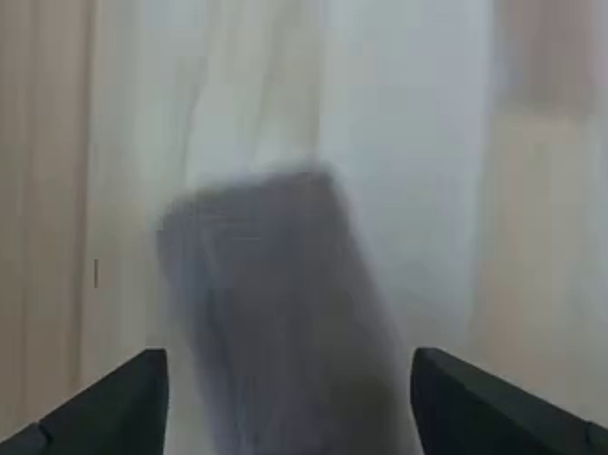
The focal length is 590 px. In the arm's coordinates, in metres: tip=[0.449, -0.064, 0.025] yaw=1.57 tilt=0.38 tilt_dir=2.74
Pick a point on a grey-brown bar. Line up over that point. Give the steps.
Grey-brown bar: pixel (260, 285)
Spot straight below the gripper: (262, 351)
Error right in the picture ≈ 0.000 m
Error up in the picture ≈ 0.015 m
Picture right, in the arm's axes = (cos(yaw), sin(yaw)) = (cos(1.57), sin(1.57)) = (0.001, 1.000)
Picture up, in the arm's axes = (-sin(yaw), cos(yaw)) = (-1.000, 0.001)
Move = error right × picture right + error up × picture up = 0.000 × (0.001, 1.000) + 0.015 × (-1.000, 0.001) = (-0.015, 0.000) m
New position = tip + move = (0.449, -0.064) + (-0.015, 0.000) = (0.434, -0.064) m
Length of the move = √((-0.015)² + 0.000²) = 0.015 m
Lined up before the move (within 0.02 m)? 0.015 < 0.02, so yes
